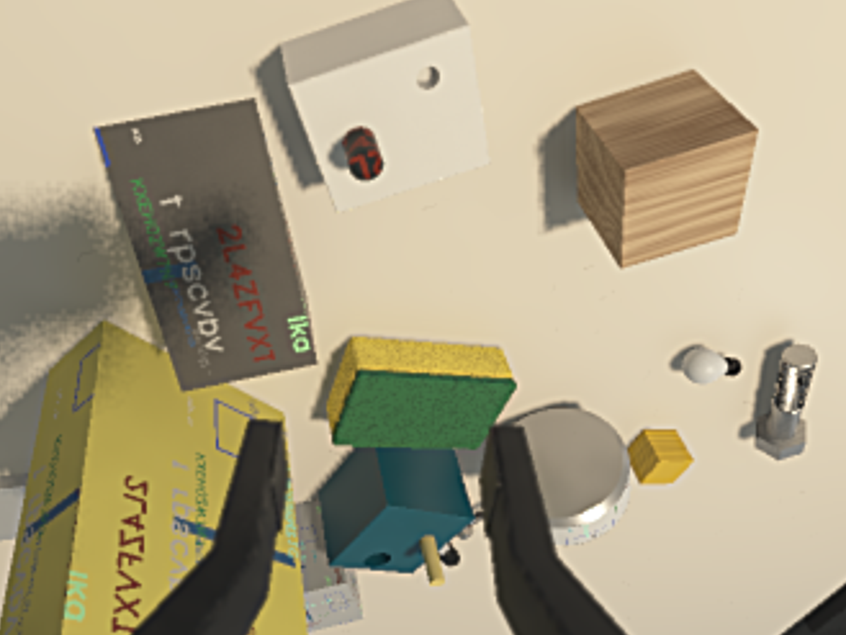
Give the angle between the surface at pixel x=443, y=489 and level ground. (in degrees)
90 deg

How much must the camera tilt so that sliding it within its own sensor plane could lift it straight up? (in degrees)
44 deg

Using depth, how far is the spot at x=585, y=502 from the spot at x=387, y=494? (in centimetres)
11.7 centimetres

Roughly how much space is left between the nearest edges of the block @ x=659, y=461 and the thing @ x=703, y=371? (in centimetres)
6.8 centimetres

